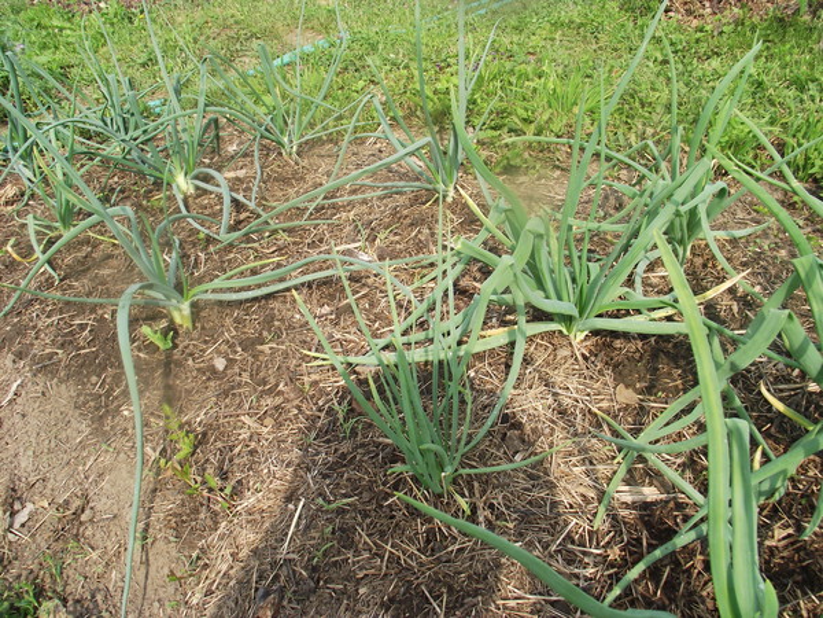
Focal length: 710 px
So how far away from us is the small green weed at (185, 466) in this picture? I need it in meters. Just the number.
0.738
